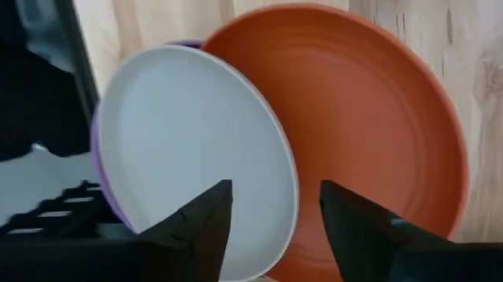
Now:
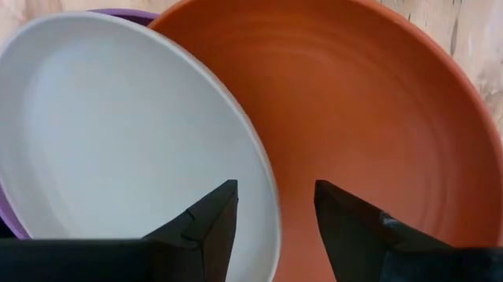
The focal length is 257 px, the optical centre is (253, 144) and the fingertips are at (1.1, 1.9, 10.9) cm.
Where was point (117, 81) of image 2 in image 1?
[180, 91]
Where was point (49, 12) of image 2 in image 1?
[134, 51]
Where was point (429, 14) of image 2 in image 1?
[422, 9]
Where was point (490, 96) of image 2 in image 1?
[498, 71]
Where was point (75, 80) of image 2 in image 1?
[153, 93]
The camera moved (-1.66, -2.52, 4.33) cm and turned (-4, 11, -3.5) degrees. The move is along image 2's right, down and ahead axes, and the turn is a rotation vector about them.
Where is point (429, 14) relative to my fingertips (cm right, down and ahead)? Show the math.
Match in image 1: (422, 9)
Lens distortion: small
Without the rotation = (422, 9) rotated by (4, -11, 3.5) degrees = (371, 9)
Shift in x = 371 − 429 = -58 px
Pixels from centre = 371 − 253 = 118 px
Depth = (focal length × move right − pixels from centre × move ahead) / shift = (257 × (-1.66) − 118 × 4.33) / (-58) = (-426.62 − 510.94) / (-58) = -937.56 / (-58) = 16.2 cm
Right of the camera ≈ 11.3 cm
Down from the camera ≈ -8.3 cm
Offset = (right, down, depth) − fingertips = (11.3, -8.3, 16.2) − (1.1, 1.9, 10.9) = (10.2, -10.2, 5.3) cm
Between the fingers? no
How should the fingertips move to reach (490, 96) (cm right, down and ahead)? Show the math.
Match in image 1: (498, 71)
Lens distortion: small
Without the rotation = (498, 71) rotated by (4, -11, 3.5) degrees = (425, 75)
Shift in x = 425 − 490 = -65 px
Pixels from centre = 425 − 253 = 172 px
Depth = (focal length × move right − pixels from centre × move ahead) / shift = (257 × (-1.66) − 172 × 4.33) / (-65) = (-426.62 − 744.76) / (-65) = -1171.38 / (-65) = 18.0 cm
Right of the camera ≈ 16.9 cm
Down from the camera ≈ -3.4 cm
Offset = (right, down, depth) − fingertips = (16.9, -3.4, 18.0) − (1.1, 1.9, 10.9) = (15.8, -5.3, 7.1) cm
Between the fingers? no
